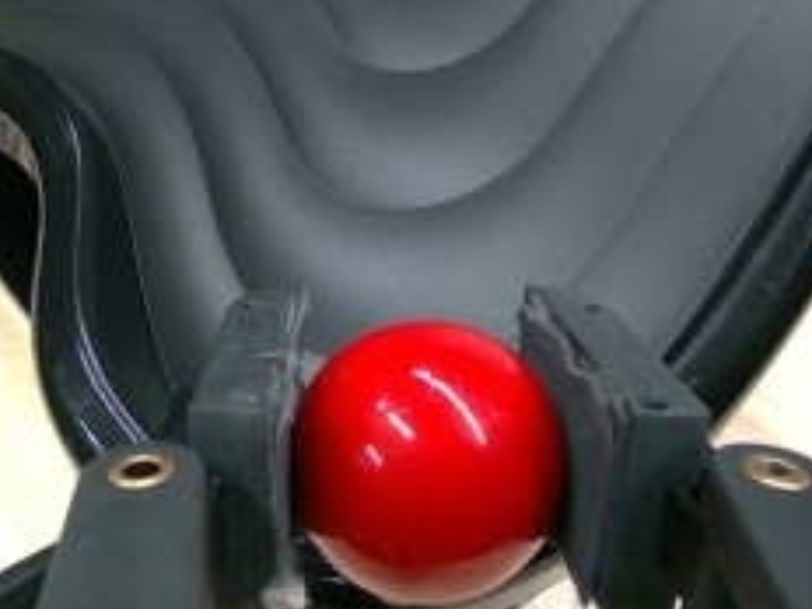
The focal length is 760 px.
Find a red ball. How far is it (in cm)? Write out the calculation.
Pixel: (425, 453)
Endpoints: (428, 323), (428, 603)
Apparent size = 603 - 323 = 280 px
True size ≈ 3.0 cm
Distance = focal length × true size / apparent size = 760 × 3.0 / 280 = 8.1 cm
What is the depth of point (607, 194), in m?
0.152
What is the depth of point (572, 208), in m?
0.152
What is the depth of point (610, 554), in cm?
7.4
